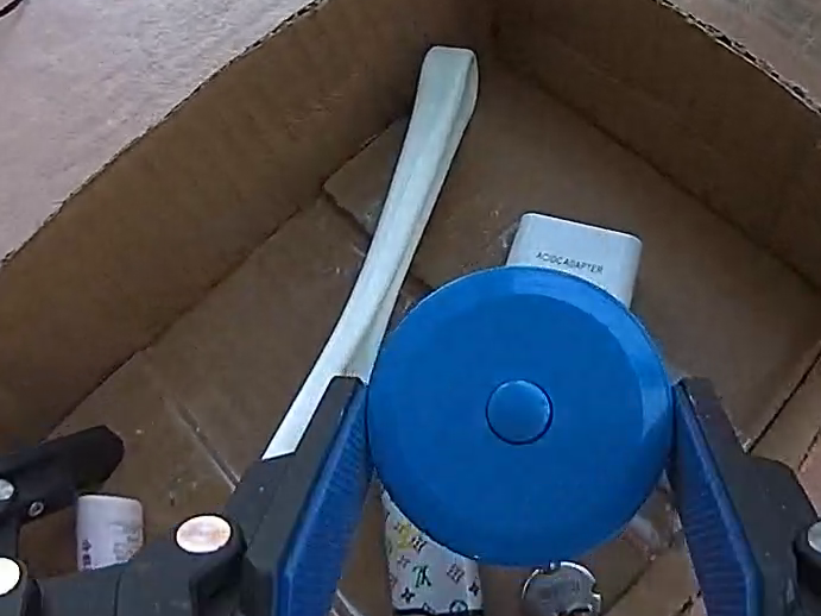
How wide should I open the fingers to get around the blue round disc at (516, 397)? Answer in cm. Around 4.7 centimeters across.
Which of these is closer to the viewer: the blue round disc at (516, 397) or the brown cardboard box at (180, 295)? That's the blue round disc.
